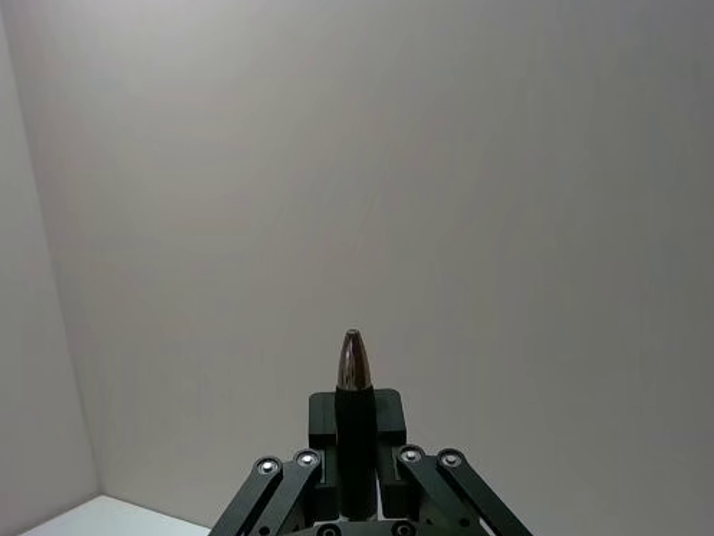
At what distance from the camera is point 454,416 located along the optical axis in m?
0.468

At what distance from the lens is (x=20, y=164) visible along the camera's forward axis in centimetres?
78.1

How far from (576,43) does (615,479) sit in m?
0.292

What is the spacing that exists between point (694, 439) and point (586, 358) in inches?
2.99

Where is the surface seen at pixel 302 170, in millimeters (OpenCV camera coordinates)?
(-51, -91, 520)

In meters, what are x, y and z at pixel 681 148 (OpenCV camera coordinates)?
(0.191, -0.070, 0.334)

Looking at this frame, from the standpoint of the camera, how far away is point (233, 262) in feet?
1.977

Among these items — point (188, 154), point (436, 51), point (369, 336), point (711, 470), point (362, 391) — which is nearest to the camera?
point (362, 391)

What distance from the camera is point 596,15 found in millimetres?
349

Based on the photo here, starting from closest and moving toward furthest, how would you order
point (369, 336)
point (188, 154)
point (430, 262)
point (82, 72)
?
1. point (430, 262)
2. point (369, 336)
3. point (188, 154)
4. point (82, 72)

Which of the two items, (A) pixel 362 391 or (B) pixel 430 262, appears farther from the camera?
(B) pixel 430 262

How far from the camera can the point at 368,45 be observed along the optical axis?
0.455 meters

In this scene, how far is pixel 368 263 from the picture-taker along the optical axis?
1.625 feet

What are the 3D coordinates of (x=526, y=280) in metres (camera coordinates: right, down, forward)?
(0.121, 0.009, 0.409)

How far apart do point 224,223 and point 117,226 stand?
0.211 m

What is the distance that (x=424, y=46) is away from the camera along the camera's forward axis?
1.394 ft

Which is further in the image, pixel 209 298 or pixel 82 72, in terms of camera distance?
pixel 82 72

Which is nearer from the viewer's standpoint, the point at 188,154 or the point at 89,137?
the point at 188,154

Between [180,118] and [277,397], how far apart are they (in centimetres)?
32.0

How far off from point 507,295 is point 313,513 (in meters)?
0.311

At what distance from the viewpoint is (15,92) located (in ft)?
2.527

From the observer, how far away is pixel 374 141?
0.467 m

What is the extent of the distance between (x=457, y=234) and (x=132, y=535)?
594mm
